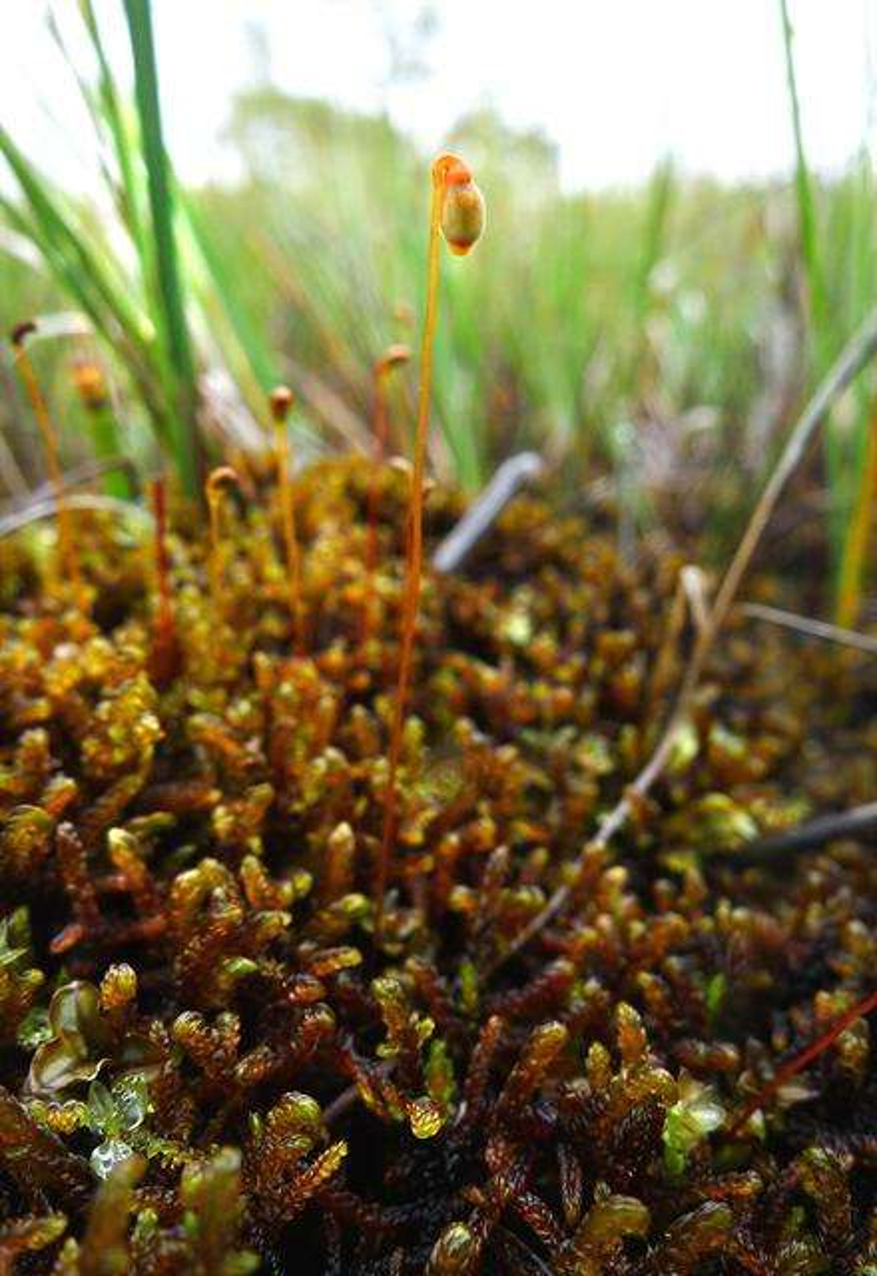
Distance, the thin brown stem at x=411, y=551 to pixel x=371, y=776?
1.7cm
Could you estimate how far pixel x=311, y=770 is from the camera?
5.0cm
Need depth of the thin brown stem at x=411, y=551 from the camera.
3.8cm
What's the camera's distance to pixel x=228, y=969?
4.1cm
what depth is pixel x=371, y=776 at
5.2cm
